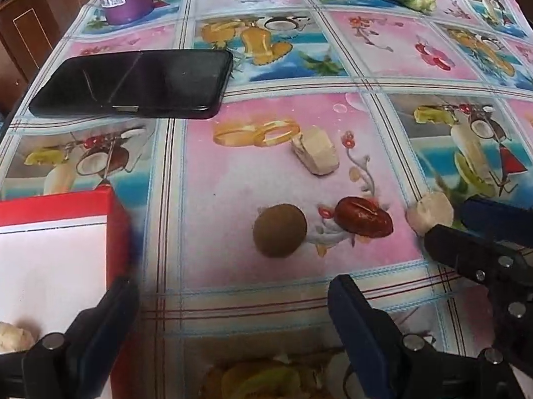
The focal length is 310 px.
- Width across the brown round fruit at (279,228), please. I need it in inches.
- 1.0 in
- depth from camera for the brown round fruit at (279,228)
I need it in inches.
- 5.4 in from the camera.
